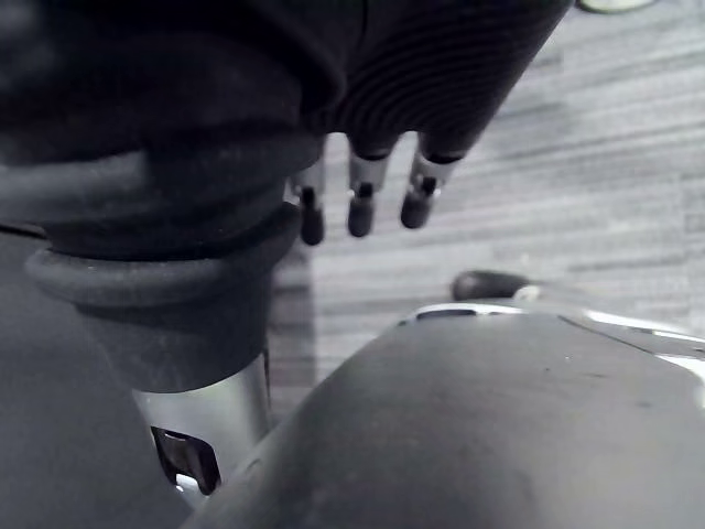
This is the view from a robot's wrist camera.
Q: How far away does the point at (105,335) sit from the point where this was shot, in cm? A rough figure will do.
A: The point at (105,335) sits about 6 centimetres away.
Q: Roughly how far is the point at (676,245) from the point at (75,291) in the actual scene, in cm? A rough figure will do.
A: They're about 64 centimetres apart.
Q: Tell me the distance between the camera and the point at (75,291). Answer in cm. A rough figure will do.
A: The camera is 6 centimetres from the point at (75,291).
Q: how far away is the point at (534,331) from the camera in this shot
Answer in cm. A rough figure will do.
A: 13 centimetres from the camera.
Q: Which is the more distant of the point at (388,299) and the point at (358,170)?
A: It would be the point at (388,299).
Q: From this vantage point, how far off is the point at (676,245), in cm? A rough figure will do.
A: Approximately 45 centimetres.
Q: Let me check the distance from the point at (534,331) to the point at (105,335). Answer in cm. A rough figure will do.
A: I get 14 centimetres.
